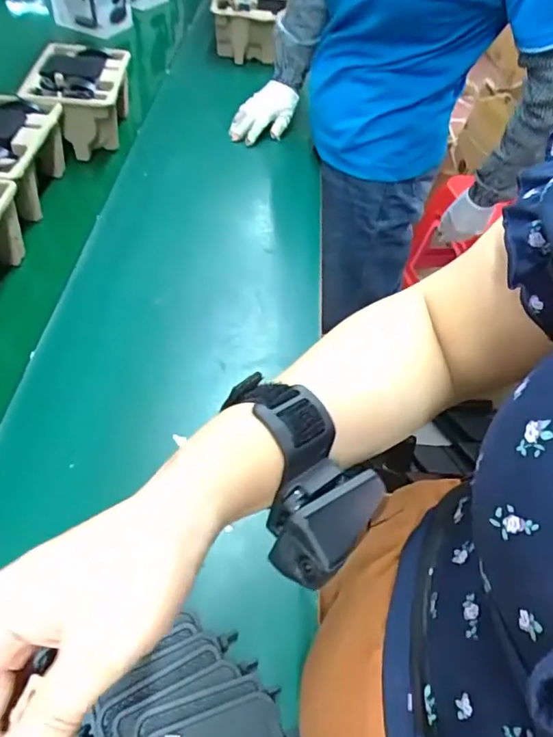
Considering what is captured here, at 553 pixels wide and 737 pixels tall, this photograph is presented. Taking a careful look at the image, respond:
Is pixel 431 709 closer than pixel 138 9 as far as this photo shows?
Yes

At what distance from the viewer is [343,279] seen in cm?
105.7

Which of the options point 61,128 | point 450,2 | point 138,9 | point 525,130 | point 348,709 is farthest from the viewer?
point 138,9

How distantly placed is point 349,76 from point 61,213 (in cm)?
54.3

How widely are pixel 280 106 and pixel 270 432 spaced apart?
966mm

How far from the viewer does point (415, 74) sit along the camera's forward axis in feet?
2.58

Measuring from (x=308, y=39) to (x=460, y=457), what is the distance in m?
0.84

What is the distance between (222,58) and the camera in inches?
52.56

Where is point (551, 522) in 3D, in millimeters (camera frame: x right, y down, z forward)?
(85, 48, 159)

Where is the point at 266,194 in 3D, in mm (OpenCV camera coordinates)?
(-17, -297, 881)

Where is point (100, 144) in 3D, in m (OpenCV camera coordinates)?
(-0.323, -0.412, 0.949)

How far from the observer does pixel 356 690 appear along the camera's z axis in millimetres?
282

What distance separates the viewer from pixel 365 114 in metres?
0.84

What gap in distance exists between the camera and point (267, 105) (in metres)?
1.03

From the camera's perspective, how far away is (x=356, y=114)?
2.793 feet

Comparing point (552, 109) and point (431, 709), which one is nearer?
point (431, 709)

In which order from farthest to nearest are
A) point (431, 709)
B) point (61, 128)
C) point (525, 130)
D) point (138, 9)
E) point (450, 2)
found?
point (138, 9)
point (61, 128)
point (525, 130)
point (450, 2)
point (431, 709)

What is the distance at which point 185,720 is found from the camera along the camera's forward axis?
38.6 cm

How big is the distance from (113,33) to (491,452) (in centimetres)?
167.9

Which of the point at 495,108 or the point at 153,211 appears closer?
the point at 153,211

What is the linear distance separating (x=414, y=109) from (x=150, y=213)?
1.517 ft

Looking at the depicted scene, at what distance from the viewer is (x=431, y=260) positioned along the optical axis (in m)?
1.70

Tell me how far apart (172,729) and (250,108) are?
102.6 centimetres
